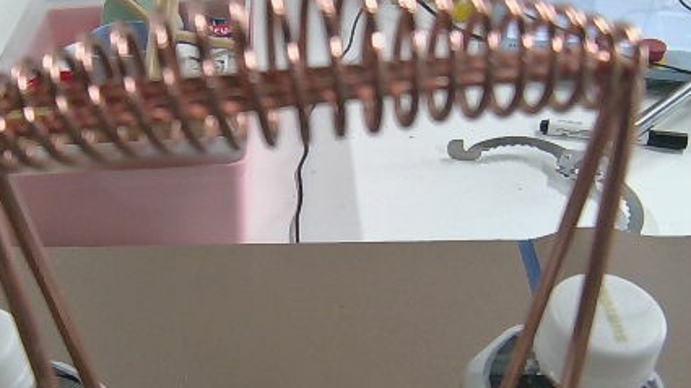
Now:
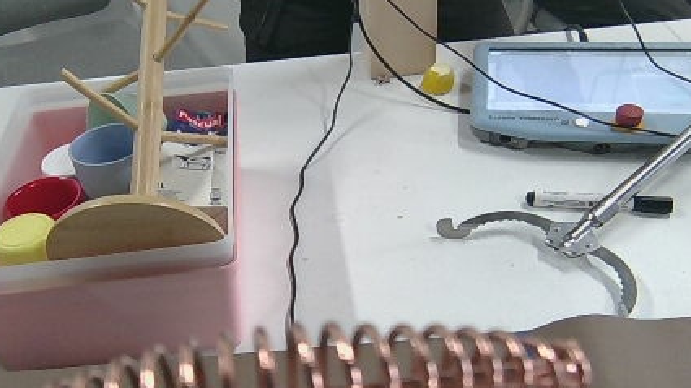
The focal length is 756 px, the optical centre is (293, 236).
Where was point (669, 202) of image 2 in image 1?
[683, 137]
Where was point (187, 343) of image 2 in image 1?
[191, 241]
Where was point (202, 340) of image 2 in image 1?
[206, 238]
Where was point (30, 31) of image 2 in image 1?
out of view
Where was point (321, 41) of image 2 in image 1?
out of view
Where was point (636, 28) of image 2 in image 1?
out of view
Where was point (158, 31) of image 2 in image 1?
out of view
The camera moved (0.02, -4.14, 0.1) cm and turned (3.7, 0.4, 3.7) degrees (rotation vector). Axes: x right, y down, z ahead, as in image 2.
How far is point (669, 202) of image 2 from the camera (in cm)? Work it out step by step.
Match in image 1: (683, 137)
Lens distortion: small
With the camera's turn undone = (683, 137) rotated by (-3.7, -0.4, -3.7) degrees = (668, 162)
Shift in y = 162 − 202 = -40 px
Pixels from centre = 162 − 236 = -74 px
Depth = (focal length × move down − pixels from centre × move ahead) ÷ shift = (756 × (-4.14) − (-74) × 0.1) ÷ (-40) = (-3129.84 − (-7.4)) ÷ (-40) = -3122.44 ÷ (-40) = 78.1 cm
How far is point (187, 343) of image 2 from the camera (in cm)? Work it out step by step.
Match in image 1: (191, 241)
Lens distortion: small
With the camera's turn undone = (191, 241) rotated by (-3.7, -0.4, -3.7) degrees = (187, 297)
Shift in y = 297 − 343 = -46 px
Pixels from centre = 297 − 236 = 61 px
Depth = (focal length × move down − pixels from centre × move ahead) ÷ shift = (756 × (-4.14) − 61 × 0.1) ÷ (-46) = (-3129.84 − 6.1) ÷ (-46) = -3135.94 ÷ (-46) = 68.2 cm
